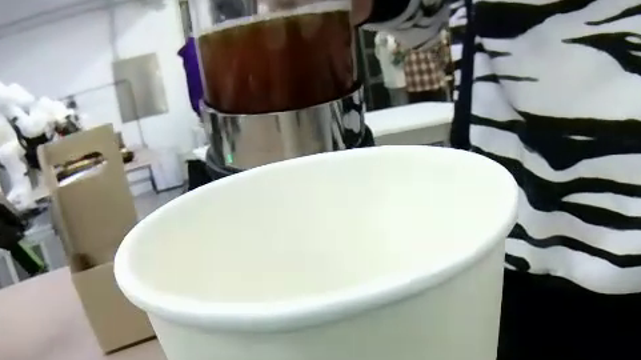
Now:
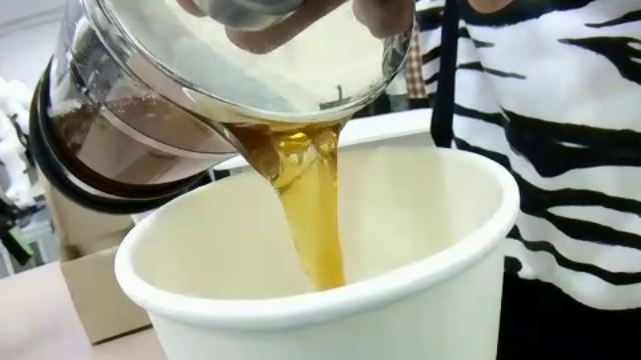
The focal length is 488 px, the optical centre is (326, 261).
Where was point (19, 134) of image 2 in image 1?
[19, 136]
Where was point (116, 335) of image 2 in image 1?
[130, 343]
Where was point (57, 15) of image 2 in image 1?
[55, 15]
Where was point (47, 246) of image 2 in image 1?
[50, 250]
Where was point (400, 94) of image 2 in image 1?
[399, 87]
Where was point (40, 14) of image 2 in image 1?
[37, 15]
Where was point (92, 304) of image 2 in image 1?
[104, 314]
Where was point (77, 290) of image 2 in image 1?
[89, 300]
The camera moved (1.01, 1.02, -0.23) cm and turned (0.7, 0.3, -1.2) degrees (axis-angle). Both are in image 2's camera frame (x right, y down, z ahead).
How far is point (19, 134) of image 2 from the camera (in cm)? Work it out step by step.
Match in image 1: (19, 136)
Lens distortion: too large to triangulate
Depth: about 228.1 cm
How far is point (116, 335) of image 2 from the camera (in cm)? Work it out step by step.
Match in image 1: (130, 343)
Lens distortion: too large to triangulate
Depth: about 48.4 cm
